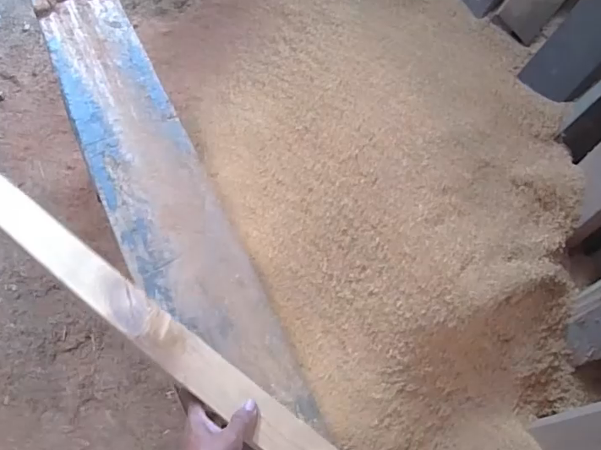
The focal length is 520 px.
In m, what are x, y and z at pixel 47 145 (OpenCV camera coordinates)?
(-0.865, -0.307, 1.662)

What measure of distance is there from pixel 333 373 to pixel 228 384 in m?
0.321

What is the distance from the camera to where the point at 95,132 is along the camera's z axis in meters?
0.877

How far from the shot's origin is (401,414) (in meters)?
0.871

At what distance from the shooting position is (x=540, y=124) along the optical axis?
3.057ft

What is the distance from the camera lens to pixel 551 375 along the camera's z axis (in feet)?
2.984

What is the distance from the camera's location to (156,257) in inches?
30.89

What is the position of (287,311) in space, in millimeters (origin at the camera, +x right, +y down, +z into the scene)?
(-24, 159, 959)

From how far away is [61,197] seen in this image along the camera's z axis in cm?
156.2

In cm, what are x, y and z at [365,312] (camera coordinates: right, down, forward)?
(11.4, 14.9, 89.0)

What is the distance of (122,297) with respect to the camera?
25.32 inches

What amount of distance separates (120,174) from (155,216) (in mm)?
108

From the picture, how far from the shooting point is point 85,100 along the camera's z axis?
90.6cm

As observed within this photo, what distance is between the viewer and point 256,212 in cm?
108.2
